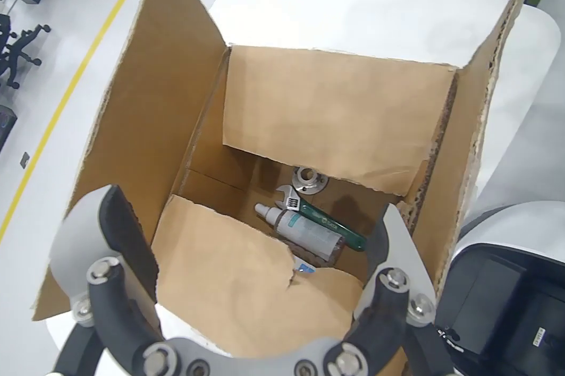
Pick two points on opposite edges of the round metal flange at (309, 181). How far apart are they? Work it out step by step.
Actual span: about 5.1 cm
Opposite edges: (292, 178), (326, 185)
Span in the image = sqrt((326 - 292)^2 + (185 - 178)^2) = 35 px
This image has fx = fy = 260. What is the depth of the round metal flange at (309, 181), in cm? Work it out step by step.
Depth = focal length * actual span / span in the image = 260 * 5.1 / 35 = 37.9 cm
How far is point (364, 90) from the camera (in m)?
0.24
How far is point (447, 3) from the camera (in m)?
0.36
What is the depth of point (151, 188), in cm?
26.5
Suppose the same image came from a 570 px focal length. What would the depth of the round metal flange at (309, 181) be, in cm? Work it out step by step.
Depth = focal length * actual span / span in the image = 570 * 5.1 / 35 = 83.1 cm
